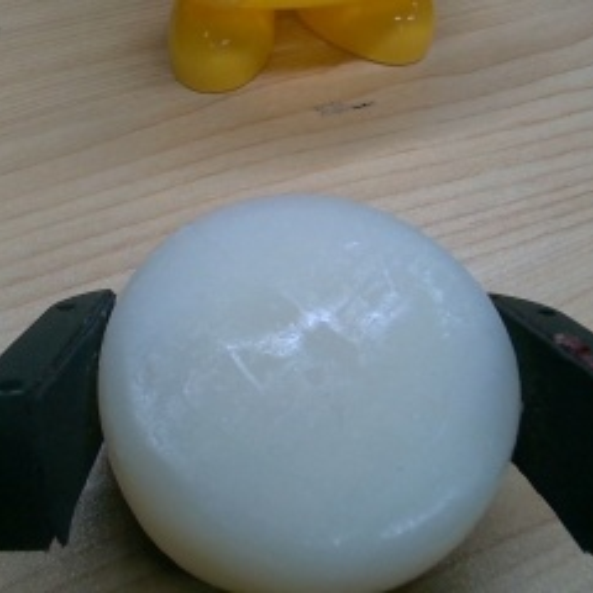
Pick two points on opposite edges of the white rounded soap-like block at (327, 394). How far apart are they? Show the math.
True size ≈ 6.2 cm
Edges: (100, 394), (517, 394)
Apparent size = 517 - 100 = 417 px
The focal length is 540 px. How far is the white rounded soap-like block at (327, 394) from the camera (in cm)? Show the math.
Distance = focal length * true size / apparent size = 540 * 6.2 / 417 = 8.0 cm
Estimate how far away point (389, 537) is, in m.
0.07
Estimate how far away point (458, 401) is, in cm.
7.5
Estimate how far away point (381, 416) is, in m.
0.07
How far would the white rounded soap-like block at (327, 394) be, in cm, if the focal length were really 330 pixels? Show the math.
Distance = focal length * true size / apparent size = 330 * 6.2 / 417 = 4.9 cm
